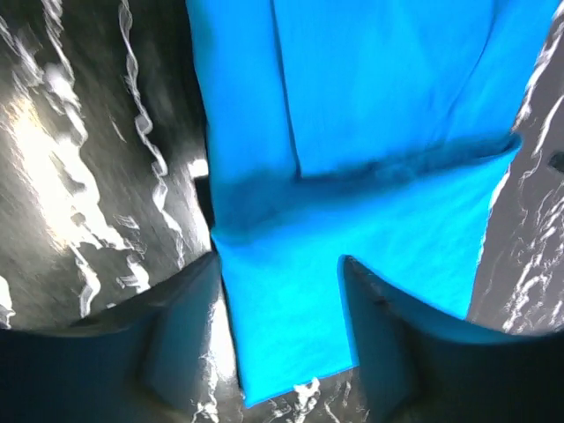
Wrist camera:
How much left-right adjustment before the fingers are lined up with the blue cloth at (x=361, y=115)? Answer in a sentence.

Compared with the fingertips, the blue cloth at (x=361, y=115) sits off to the side by 5 centimetres to the right.

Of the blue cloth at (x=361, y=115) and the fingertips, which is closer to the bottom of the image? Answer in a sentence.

The fingertips are closer to the bottom edge than the blue cloth at (x=361, y=115).

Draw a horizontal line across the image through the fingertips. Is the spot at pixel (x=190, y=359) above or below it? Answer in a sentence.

The spot at pixel (x=190, y=359) appears below the fingertips in the image.

